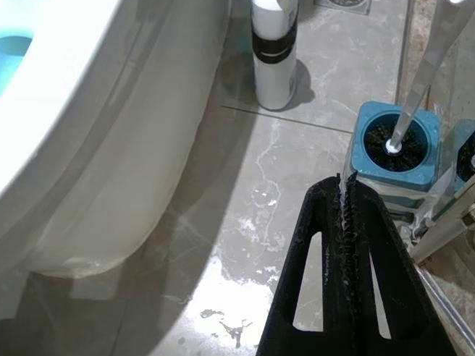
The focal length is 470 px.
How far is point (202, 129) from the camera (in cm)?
74.5
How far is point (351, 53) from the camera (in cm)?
80.2
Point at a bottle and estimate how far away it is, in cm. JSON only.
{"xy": [274, 36], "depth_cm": 58.8}
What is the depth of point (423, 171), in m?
0.55
